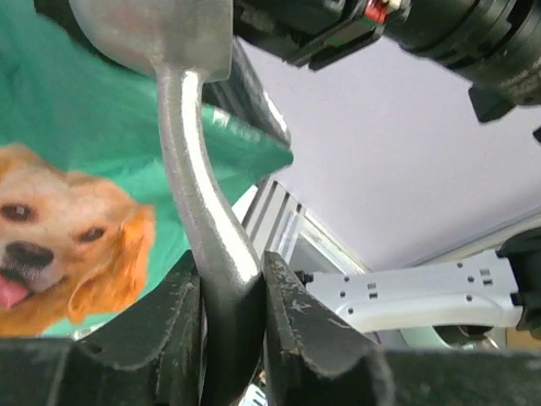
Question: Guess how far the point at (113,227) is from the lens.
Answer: 22.5 centimetres

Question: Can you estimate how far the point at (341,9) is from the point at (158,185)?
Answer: 11.3 centimetres

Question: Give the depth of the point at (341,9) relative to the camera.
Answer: 15.9 centimetres

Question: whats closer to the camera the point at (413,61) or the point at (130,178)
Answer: the point at (130,178)

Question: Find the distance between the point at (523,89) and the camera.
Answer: 22.2 centimetres

